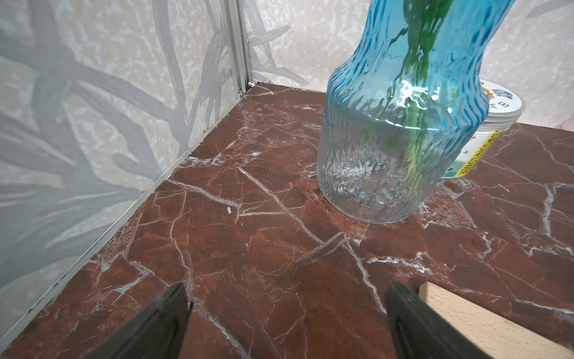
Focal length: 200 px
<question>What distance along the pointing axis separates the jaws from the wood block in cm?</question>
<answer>1.4</answer>
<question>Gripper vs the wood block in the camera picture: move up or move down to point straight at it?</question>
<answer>down</answer>
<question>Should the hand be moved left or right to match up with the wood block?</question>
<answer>right</answer>
